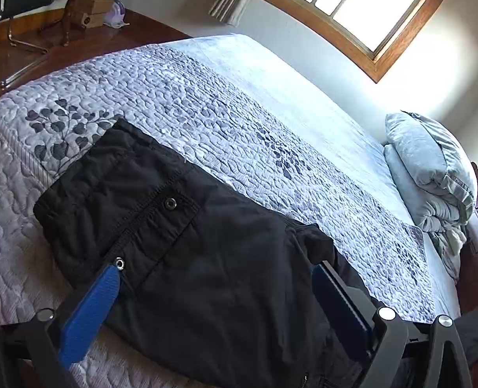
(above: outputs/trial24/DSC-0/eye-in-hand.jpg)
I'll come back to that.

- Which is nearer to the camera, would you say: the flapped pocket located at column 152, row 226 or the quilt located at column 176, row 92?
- the flapped pocket
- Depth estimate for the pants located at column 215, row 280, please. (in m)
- ~0.222 m
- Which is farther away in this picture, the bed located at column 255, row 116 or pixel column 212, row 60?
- pixel column 212, row 60
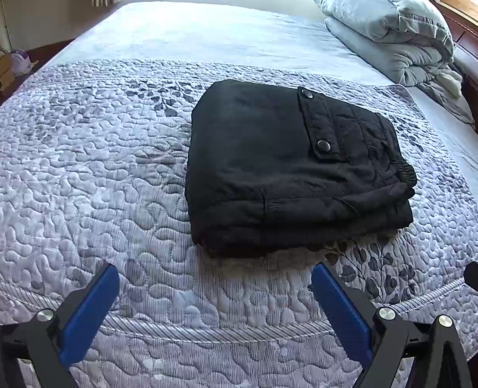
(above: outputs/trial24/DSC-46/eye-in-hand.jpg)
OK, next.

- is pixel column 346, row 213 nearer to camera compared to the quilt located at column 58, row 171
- yes
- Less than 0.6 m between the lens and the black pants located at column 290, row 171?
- yes
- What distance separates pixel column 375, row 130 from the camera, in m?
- ~0.313 m
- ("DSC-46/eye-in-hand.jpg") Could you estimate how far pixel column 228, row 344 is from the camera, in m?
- ~0.210 m
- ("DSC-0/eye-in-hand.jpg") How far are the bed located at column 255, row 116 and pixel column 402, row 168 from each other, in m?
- ~1.025 m
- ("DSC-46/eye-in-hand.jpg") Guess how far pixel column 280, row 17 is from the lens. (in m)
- ~1.084 m
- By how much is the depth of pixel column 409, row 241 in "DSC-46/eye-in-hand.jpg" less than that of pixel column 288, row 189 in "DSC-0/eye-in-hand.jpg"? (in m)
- 0.157 m
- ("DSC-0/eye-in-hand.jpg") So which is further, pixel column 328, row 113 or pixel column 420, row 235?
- pixel column 328, row 113
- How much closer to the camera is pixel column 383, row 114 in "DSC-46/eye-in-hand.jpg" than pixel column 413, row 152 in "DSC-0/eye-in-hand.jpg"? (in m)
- 0.480 m
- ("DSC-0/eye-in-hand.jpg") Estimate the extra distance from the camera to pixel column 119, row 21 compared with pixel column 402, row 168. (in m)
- ~0.491 m
